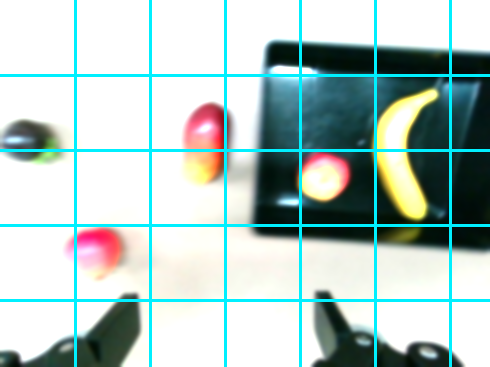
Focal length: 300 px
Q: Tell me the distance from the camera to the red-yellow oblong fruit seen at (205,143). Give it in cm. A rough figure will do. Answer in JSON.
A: {"value_cm": 41}
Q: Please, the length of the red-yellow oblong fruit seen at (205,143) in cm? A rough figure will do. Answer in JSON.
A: {"value_cm": 12}
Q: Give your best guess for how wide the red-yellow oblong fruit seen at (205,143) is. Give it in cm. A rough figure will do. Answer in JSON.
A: {"value_cm": 6}
